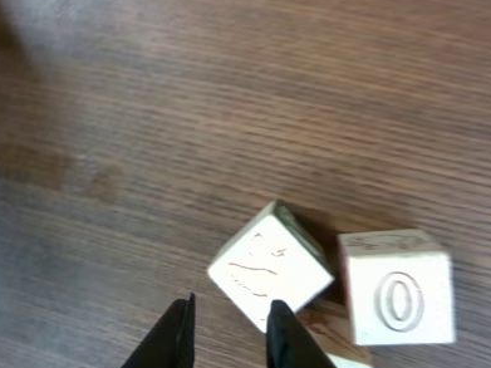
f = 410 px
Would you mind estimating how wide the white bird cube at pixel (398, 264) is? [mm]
31 mm

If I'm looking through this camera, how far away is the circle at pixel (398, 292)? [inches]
4.9 in

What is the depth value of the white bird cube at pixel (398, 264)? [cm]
12.4 cm

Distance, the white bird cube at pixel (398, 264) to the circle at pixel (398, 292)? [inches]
0.3 in

